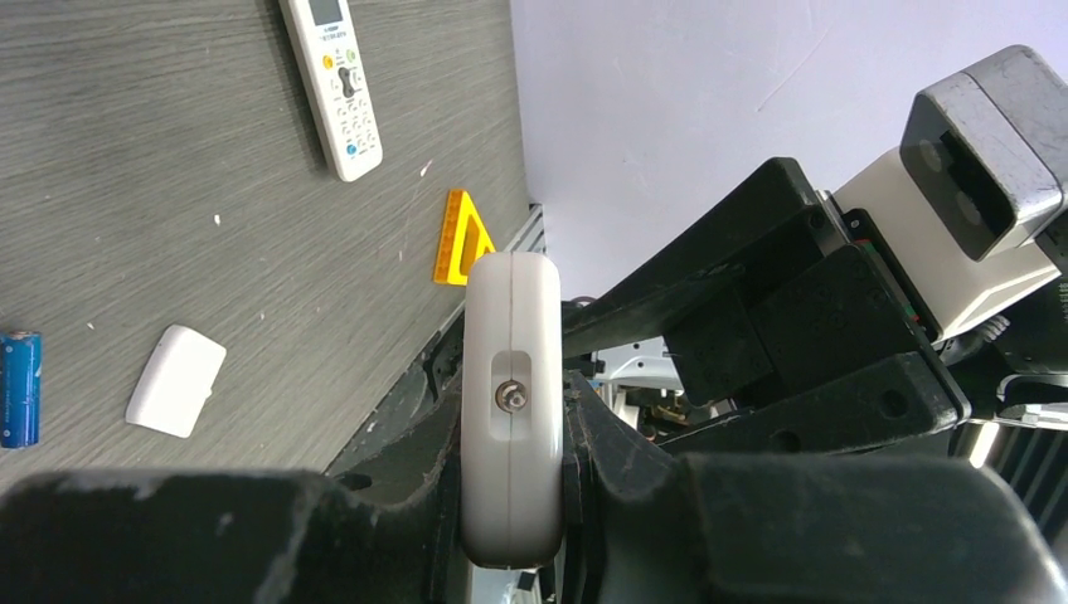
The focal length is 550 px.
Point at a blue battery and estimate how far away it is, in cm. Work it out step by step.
Pixel: (24, 351)
Edges: (21, 332), (21, 447)
Span in pixels = 447 - 332 = 115 px
Real span: about 4.2 cm
Distance = focal length * real span / span in pixels = 550 * 4.2 / 115 = 20.1 cm
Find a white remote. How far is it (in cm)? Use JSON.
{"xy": [346, 112], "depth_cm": 34.4}
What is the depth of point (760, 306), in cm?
20.1
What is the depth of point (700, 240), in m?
0.196
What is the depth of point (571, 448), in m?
0.095
